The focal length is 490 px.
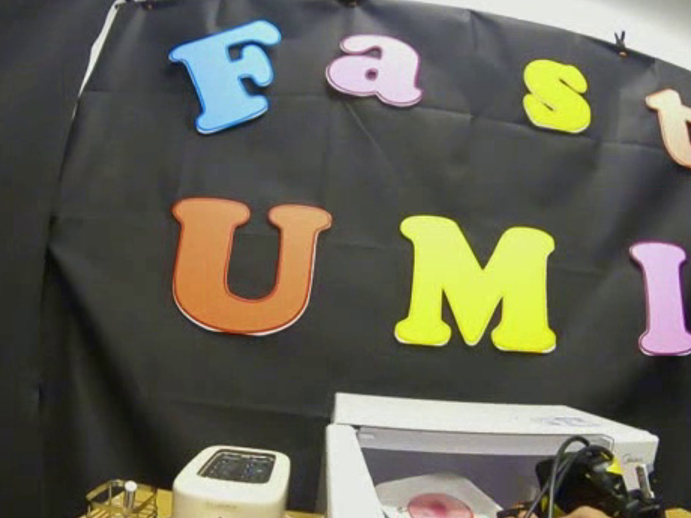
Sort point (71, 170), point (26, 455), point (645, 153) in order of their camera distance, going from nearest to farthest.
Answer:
point (26, 455)
point (71, 170)
point (645, 153)

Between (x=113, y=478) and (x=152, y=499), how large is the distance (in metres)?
0.361

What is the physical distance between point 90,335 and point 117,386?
11.9 centimetres

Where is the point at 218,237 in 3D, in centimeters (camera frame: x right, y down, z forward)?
(-23.5, -4.8, 87.6)

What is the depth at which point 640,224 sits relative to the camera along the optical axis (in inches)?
36.94

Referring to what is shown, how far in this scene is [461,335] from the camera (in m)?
0.872

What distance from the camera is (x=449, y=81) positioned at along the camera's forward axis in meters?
1.026

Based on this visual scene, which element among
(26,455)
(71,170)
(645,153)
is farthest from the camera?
(645,153)

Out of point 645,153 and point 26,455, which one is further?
point 645,153

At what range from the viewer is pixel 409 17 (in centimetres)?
106.6

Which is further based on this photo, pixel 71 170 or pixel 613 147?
pixel 613 147

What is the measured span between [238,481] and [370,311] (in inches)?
19.22

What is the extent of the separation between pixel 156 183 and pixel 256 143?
8.69 inches

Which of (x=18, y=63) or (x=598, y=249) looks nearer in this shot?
(x=18, y=63)

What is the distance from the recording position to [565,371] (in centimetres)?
85.0

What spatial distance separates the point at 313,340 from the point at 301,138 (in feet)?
1.530

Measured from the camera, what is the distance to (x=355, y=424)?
464 mm

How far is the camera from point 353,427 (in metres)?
0.461

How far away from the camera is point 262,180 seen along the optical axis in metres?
0.928

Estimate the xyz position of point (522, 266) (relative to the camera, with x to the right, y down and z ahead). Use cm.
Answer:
(35.4, 0.8, 91.8)

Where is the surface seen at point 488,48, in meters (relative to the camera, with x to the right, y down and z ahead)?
(0.363, -0.602, 1.056)

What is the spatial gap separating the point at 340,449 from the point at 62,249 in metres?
0.708

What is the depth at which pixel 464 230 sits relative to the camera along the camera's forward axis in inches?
36.87
